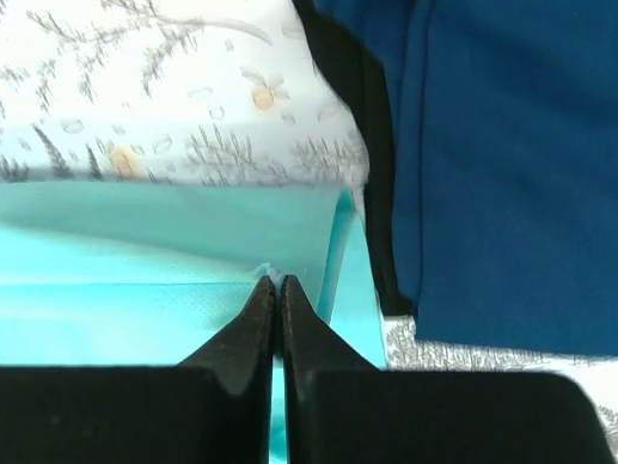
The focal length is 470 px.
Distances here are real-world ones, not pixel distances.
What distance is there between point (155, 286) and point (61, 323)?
0.061 metres

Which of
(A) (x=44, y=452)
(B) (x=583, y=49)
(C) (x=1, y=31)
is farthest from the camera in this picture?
(C) (x=1, y=31)

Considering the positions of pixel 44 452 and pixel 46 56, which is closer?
pixel 44 452

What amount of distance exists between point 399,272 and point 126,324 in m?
0.121

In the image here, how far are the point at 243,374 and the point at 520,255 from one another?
0.149 meters

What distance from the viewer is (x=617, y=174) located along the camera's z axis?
0.566ft

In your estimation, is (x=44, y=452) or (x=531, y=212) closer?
(x=44, y=452)

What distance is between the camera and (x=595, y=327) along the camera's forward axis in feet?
0.644

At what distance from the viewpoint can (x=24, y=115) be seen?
8.63 inches

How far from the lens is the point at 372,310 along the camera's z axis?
0.786 ft

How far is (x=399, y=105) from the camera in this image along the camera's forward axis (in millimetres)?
177

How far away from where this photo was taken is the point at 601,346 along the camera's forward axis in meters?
0.200

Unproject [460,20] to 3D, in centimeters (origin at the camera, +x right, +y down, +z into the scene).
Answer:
(4.9, -6.8, 15.1)

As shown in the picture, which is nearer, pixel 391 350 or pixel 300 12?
pixel 300 12

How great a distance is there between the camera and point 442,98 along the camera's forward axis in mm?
169

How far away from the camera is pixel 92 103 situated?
214 millimetres

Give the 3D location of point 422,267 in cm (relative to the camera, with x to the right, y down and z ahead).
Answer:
(4.8, 1.5, 20.3)

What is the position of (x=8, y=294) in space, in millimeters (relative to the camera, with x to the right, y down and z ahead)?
(-132, 28, 198)

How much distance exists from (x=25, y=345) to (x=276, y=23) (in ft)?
0.611

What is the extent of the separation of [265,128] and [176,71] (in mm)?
47

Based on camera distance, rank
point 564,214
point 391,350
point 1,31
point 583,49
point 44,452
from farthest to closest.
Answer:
point 391,350
point 1,31
point 564,214
point 583,49
point 44,452

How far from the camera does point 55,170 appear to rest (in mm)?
229
